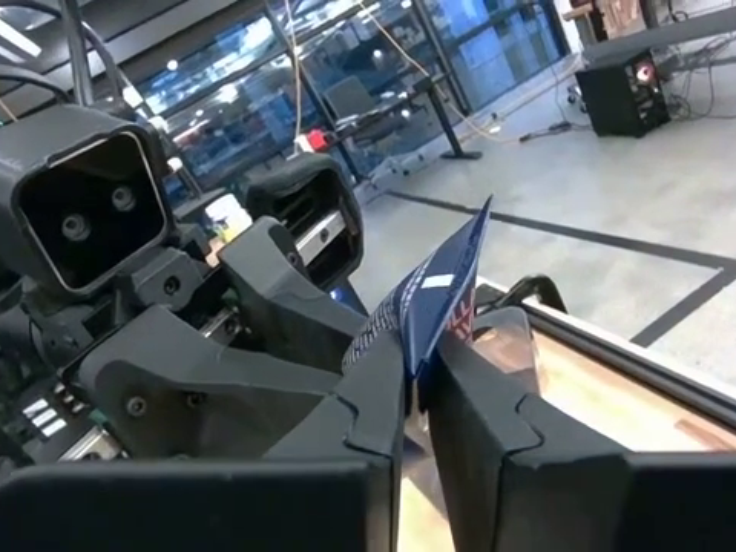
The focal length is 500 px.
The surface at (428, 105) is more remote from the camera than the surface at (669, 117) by 1.82 m.
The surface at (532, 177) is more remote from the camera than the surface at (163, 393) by 3.48 m.
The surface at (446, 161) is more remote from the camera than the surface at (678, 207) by 2.84 m.
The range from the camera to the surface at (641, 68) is 3.13 m.
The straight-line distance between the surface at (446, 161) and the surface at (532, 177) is 1.65 m.
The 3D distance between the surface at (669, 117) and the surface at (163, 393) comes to 3.89 m.
